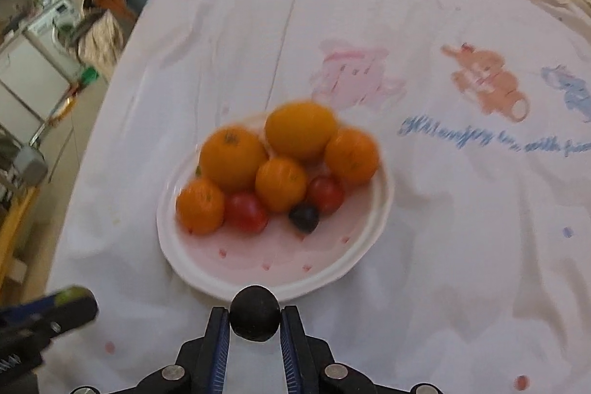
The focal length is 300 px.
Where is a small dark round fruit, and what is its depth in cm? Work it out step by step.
Location: (255, 313)
Endpoints: (246, 339), (264, 288)
Apparent size = sqrt((264 - 246)^2 + (339 - 288)^2) = 54 px
Actual size ≈ 2.4 cm
Distance = focal length * actual size / apparent size = 300 * 2.4 / 54 = 13.3 cm
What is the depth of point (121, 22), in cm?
41.2
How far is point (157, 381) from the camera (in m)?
0.071
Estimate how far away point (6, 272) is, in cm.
106.4
